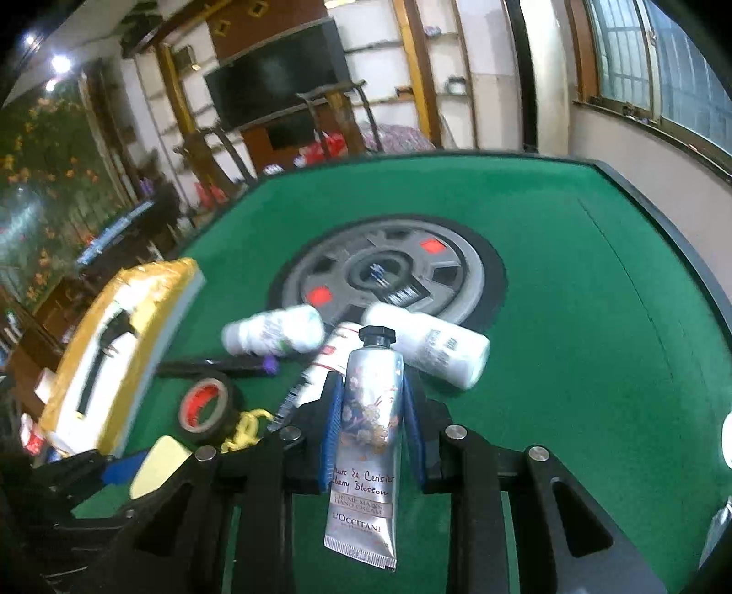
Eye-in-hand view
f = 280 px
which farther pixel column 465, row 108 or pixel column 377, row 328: Pixel column 465, row 108
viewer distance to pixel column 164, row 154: 2132 millimeters
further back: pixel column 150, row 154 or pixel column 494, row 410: Pixel column 150, row 154
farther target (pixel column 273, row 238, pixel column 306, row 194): Pixel column 306, row 194
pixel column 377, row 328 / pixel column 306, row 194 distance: 437 millimeters
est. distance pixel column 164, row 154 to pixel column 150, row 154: 280 millimeters
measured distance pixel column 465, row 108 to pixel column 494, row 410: 2119 millimeters
